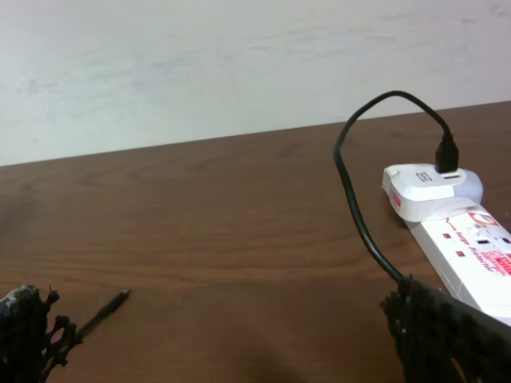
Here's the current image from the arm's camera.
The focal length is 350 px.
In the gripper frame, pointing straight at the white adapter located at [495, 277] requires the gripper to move down.
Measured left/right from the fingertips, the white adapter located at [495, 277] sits 7.9 inches to the right.
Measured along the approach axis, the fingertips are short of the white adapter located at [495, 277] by 4.9 inches.
